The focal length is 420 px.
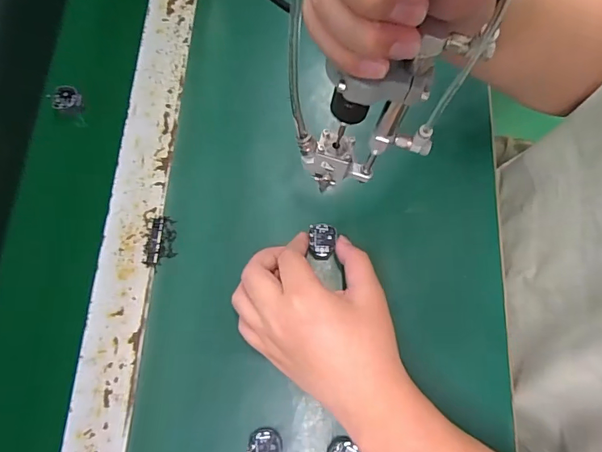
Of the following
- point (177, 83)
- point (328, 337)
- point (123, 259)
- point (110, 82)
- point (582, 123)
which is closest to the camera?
point (328, 337)

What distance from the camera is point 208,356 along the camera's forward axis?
34.9 centimetres

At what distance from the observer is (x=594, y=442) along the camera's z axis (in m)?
0.295

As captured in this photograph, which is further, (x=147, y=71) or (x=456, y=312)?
(x=147, y=71)

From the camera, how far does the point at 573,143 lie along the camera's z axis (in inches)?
12.88

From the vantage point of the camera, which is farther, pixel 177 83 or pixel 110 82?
pixel 110 82

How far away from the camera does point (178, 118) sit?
1.318ft

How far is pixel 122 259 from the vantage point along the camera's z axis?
0.364 meters

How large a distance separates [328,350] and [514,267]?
0.666 ft

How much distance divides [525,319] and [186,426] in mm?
285

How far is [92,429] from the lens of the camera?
32.7 cm

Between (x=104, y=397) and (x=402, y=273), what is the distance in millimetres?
262

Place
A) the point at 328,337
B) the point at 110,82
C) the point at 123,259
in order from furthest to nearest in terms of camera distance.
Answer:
the point at 110,82
the point at 123,259
the point at 328,337

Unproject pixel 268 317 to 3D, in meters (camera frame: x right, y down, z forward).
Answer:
(-0.023, 0.065, 0.300)

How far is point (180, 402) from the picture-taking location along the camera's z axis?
1.093ft

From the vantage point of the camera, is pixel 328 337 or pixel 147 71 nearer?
pixel 328 337

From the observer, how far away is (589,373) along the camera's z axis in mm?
281

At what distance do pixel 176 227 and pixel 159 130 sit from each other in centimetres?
9.8

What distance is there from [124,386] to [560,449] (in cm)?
36.3

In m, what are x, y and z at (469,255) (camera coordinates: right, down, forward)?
(0.144, 0.026, 0.361)

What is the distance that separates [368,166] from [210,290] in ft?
0.570

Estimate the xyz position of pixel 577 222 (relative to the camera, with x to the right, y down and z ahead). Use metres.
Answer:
(0.205, -0.002, 0.313)

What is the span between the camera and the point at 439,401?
0.314m
